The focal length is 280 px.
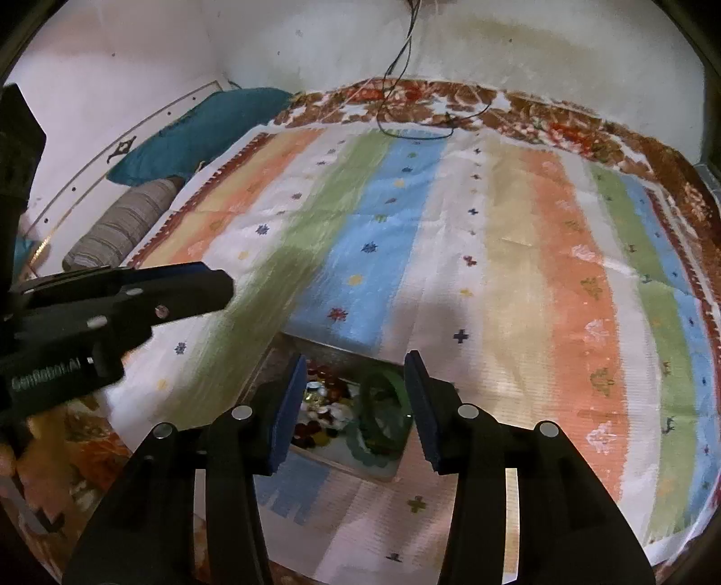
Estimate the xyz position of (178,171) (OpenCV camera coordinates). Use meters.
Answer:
(-0.515, -0.348, 0.608)

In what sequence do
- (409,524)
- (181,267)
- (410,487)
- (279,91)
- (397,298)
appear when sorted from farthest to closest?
(279,91) > (397,298) > (410,487) > (409,524) > (181,267)

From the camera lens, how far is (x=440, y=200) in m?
0.429

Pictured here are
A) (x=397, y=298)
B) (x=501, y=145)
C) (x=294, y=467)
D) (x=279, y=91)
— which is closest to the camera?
(x=294, y=467)

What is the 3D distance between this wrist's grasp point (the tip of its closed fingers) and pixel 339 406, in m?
0.136

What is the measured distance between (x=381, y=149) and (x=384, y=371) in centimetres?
53.3

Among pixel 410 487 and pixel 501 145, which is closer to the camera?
pixel 410 487

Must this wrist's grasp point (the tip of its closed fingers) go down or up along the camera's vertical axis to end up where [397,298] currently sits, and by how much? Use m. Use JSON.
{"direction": "up", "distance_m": 0.032}

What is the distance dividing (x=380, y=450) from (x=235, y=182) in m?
0.646

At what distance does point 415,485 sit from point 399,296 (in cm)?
21.1

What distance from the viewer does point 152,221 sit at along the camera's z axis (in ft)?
1.816

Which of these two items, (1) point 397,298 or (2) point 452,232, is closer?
(1) point 397,298

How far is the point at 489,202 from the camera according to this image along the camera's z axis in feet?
1.347

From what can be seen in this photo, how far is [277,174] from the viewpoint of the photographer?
1.878 feet

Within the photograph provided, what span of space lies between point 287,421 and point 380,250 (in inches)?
12.38

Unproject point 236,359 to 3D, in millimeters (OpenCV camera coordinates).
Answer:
(-144, 76, 297)

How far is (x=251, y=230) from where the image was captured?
1.469 ft

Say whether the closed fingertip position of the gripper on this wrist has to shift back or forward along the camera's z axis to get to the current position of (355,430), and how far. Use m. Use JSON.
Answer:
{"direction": "forward", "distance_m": 0.109}

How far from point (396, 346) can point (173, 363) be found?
0.288 m

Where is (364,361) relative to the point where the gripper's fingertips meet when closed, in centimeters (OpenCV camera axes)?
(0.3, 1.9, 9.6)

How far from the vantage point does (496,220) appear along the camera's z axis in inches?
15.04

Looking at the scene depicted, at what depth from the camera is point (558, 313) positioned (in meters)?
0.275

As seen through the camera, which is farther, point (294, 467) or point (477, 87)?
point (477, 87)

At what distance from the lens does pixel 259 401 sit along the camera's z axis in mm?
87

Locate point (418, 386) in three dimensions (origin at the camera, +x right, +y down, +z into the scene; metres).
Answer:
(0.021, 0.033, 0.095)

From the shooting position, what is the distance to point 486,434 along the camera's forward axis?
64 millimetres

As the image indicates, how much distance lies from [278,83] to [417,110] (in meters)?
0.651
